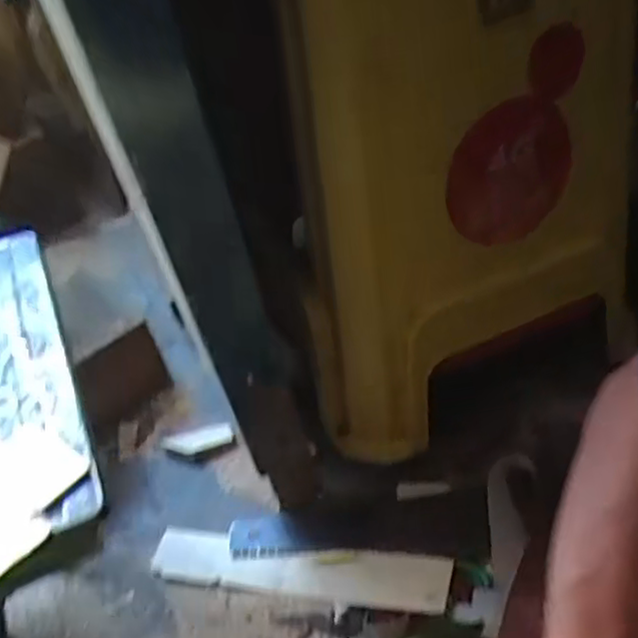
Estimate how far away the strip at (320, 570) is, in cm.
63.6
